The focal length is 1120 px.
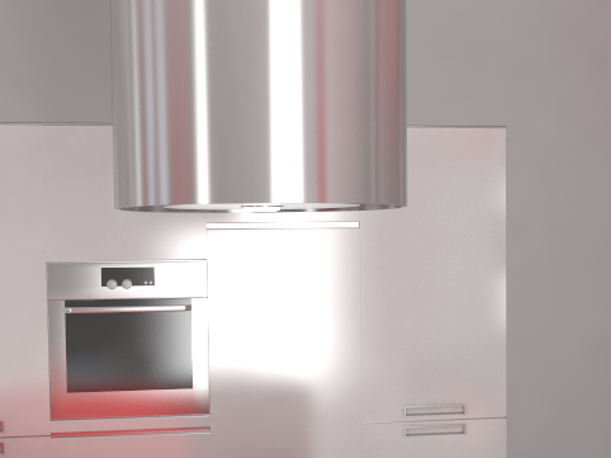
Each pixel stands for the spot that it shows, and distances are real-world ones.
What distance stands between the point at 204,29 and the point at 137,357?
2287 millimetres

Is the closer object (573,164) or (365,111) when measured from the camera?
(365,111)

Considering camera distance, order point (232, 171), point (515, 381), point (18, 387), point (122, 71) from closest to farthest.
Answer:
point (232, 171), point (122, 71), point (18, 387), point (515, 381)

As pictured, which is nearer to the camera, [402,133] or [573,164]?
[402,133]

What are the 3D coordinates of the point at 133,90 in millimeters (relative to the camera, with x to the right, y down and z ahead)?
(-347, -278, 2313)

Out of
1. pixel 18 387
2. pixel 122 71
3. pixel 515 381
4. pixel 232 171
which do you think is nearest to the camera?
pixel 232 171

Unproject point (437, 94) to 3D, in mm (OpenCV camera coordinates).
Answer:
(524, -528, 4478)

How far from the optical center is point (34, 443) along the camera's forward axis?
13.8 ft

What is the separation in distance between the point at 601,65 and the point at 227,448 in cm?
215

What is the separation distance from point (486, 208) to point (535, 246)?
0.85ft

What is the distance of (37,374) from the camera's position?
4222mm

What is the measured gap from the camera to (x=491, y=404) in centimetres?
449

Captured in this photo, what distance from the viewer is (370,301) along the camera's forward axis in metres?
4.42

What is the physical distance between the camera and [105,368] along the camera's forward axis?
14.0 feet

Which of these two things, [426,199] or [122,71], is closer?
[122,71]

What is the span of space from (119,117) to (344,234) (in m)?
2.12

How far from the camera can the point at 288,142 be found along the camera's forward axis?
7.22 ft

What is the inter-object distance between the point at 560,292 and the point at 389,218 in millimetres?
773

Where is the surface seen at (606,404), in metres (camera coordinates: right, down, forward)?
(1.24, 0.72, 4.57)

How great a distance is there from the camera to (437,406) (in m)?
4.45

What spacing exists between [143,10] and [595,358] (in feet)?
9.51

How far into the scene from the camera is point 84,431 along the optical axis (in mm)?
4259

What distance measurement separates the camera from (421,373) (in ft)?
14.6
